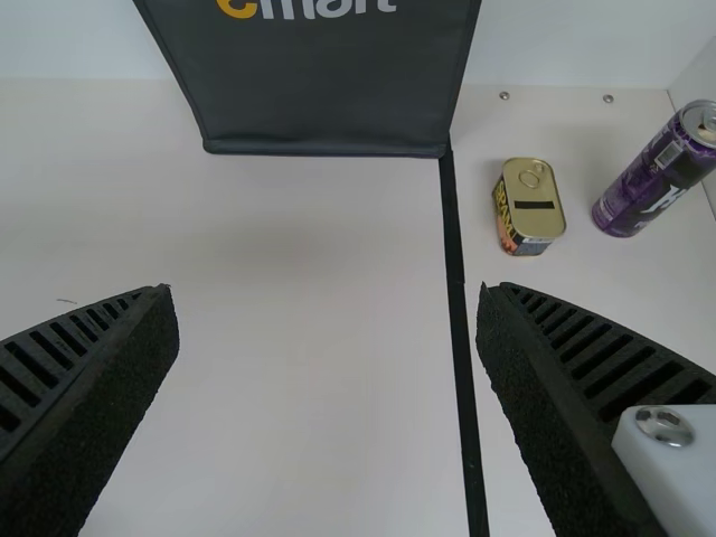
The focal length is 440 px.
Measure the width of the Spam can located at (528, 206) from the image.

I'd say 65 millimeters.

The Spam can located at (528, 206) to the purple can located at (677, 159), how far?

That's roughly 133 millimeters.

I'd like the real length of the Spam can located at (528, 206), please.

Estimated 111 millimeters.

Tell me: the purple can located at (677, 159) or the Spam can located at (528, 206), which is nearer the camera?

The purple can is closer to the camera.

